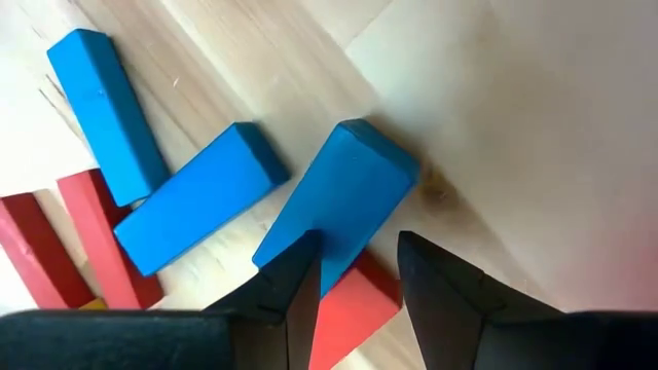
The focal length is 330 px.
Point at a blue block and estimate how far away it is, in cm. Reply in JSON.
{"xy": [83, 57], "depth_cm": 13.5}
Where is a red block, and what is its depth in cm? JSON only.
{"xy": [131, 291], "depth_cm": 15.3}
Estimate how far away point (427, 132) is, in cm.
11.6
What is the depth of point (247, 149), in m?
0.12
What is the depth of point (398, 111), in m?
0.12
